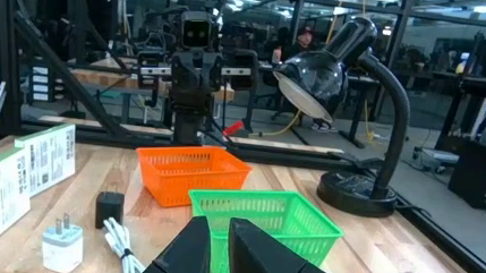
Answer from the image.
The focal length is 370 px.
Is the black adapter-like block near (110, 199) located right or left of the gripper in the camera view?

left

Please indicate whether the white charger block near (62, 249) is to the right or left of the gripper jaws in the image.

left

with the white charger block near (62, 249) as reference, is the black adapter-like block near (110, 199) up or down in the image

up

